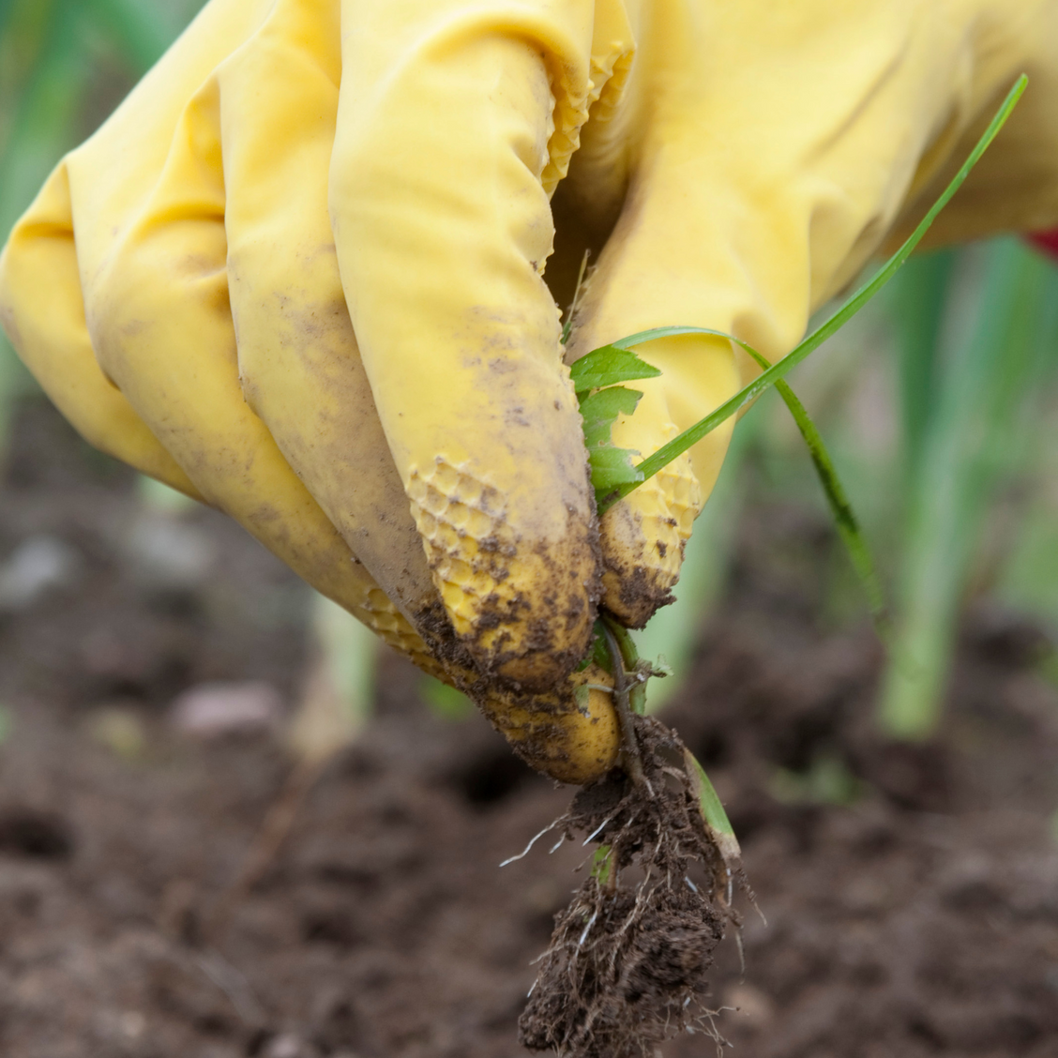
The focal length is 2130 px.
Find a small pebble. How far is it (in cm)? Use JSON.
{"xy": [227, 709], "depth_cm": 60.4}
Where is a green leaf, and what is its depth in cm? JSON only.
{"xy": [822, 331], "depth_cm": 30.3}
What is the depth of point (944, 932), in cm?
47.5
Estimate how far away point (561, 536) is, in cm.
30.1
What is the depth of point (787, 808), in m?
0.548
